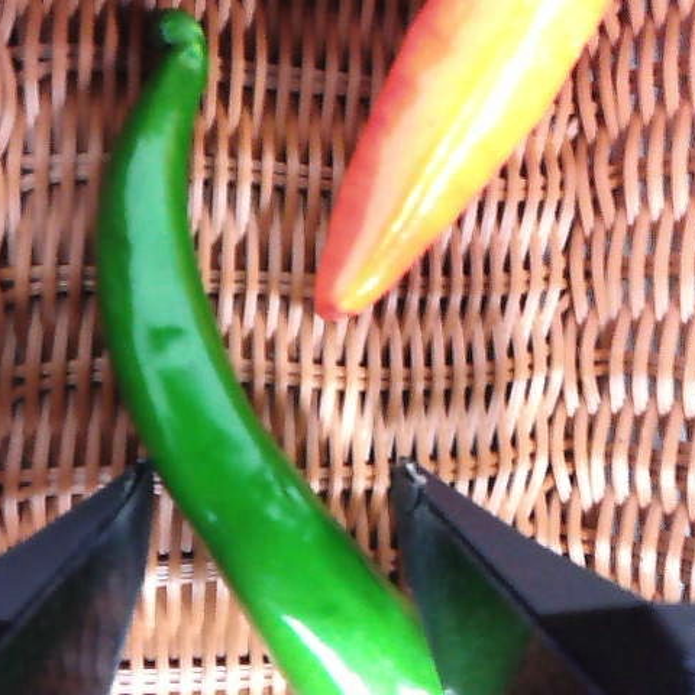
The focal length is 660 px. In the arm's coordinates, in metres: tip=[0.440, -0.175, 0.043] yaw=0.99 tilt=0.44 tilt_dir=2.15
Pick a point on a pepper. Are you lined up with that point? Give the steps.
Pepper: pixel (199, 420)
Where the gripper would land: (261, 470)
Error right in the picture ≈ -0.016 m
Error up in the picture ≈ 0.013 m
Picture right, in the arm's axes = (cos(yaw), sin(yaw)) = (cos(0.99), sin(0.99)) = (0.549, 0.836)
Picture up, in the arm's axes = (-sin(yaw), cos(yaw)) = (-0.836, 0.549)
Move = error right × picture right + error up × picture up = -0.016 × (0.549, 0.836) + 0.013 × (-0.836, 0.549) = (-0.020, -0.006) m
New position = tip + move = (0.440, -0.175) + (-0.020, -0.006) = (0.420, -0.181) m
Length of the move = √((-0.020)² + (-0.006)²) = 0.021 m
Lined up (within 0.02 m)? 0.021 ≥ 0.02, so no
